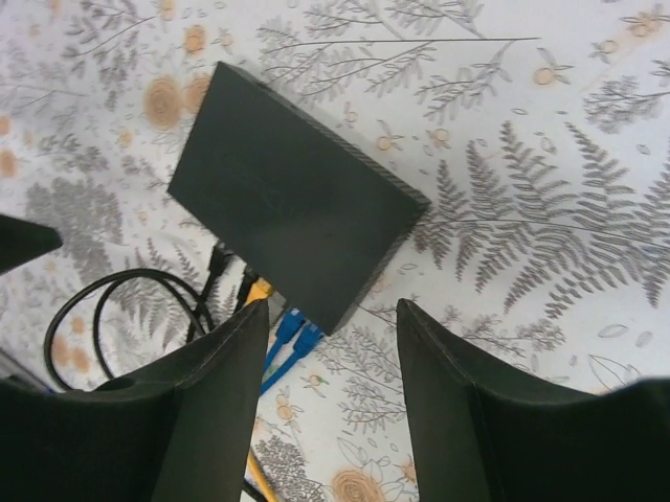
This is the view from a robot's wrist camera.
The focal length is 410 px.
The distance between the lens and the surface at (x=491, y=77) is 21.0 cm.
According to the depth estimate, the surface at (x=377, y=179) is 22.1 cm from the camera.
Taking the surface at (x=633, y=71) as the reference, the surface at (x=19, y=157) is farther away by 23.1 cm.
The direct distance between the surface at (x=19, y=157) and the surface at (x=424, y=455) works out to 49.1 cm.
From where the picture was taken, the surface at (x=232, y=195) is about 26.6 cm away.
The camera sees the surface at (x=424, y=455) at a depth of 9.7 cm.
